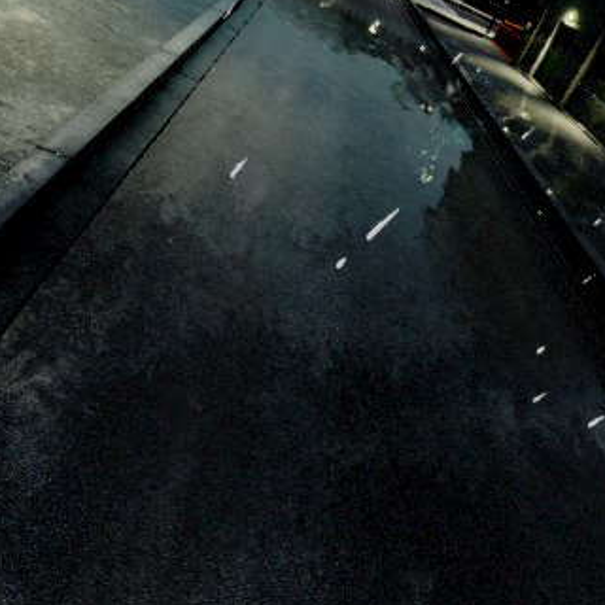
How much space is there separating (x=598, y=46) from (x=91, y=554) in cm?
2832

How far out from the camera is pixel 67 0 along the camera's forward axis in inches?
460

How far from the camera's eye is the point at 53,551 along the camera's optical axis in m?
3.01

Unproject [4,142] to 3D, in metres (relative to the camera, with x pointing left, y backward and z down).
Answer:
(3.27, -6.99, -1.69)

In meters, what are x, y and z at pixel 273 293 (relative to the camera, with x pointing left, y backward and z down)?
(0.28, -6.06, -0.04)

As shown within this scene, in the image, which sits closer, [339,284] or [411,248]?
[339,284]

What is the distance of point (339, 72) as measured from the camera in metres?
16.0

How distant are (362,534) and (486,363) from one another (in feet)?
10.5

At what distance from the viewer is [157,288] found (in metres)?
5.40

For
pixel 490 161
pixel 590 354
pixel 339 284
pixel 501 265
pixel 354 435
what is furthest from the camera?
pixel 490 161

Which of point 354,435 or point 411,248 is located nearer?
point 354,435

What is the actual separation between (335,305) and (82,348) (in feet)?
9.11

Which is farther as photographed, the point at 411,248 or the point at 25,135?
the point at 411,248

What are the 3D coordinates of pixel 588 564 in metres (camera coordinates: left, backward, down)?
(-2.24, -4.47, 2.05)

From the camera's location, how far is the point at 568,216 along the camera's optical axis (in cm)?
1191

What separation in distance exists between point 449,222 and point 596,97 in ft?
59.2

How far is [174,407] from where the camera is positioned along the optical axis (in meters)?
4.24

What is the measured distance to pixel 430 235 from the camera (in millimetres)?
9110

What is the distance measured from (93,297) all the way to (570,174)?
15449 mm

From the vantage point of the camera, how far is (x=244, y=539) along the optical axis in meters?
3.51

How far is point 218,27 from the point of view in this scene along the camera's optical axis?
1445 cm

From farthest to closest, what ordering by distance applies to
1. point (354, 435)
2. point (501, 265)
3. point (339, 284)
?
point (501, 265) > point (339, 284) > point (354, 435)

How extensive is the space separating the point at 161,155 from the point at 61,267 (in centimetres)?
305
